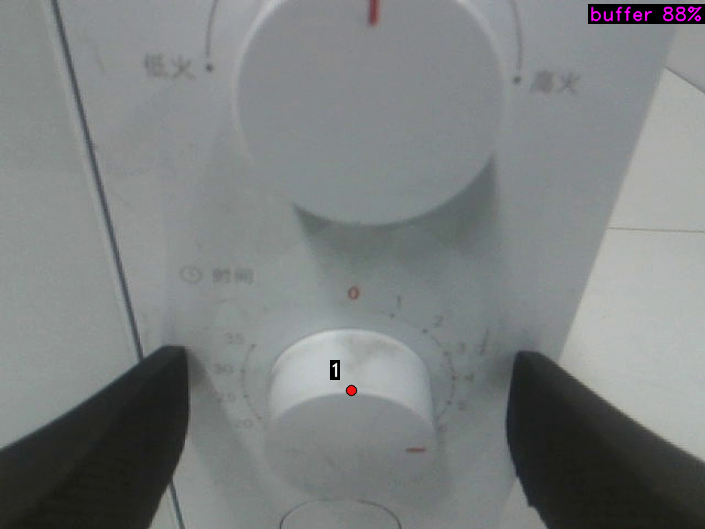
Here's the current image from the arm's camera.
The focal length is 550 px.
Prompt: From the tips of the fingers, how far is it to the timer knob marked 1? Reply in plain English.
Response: Distance from the fingertips to the timer knob marked 1: 0.6 inches.

